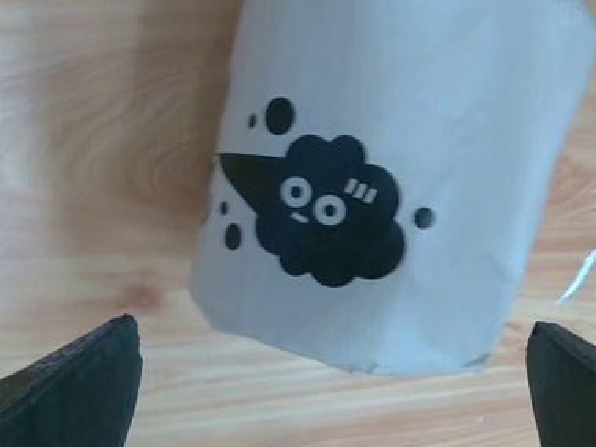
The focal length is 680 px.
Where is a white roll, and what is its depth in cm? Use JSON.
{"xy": [417, 44], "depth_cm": 17.1}
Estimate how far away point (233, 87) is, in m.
0.192
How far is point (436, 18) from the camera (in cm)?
17.0
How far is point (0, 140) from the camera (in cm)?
23.7
